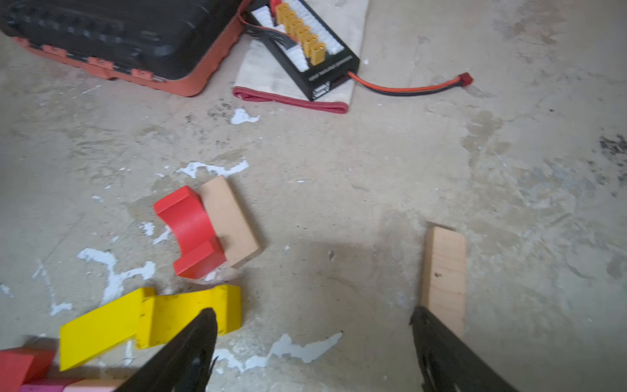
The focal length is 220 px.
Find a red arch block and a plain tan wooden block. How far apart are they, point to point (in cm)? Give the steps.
Red arch block: pixel (179, 208), depth: about 18.0 cm
Plain tan wooden block: pixel (240, 244), depth: about 17.7 cm
Offset across the image: about 5.7 cm
Depth offset = 18.0 - 17.7 = 0.3 cm
Total distance = sqrt(offset across the image^2 + depth offset^2) = sqrt(5.7^2 + 0.3^2) = 5.7 cm
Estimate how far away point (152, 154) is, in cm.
23.0
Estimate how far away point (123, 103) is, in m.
0.259
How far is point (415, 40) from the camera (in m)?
0.288
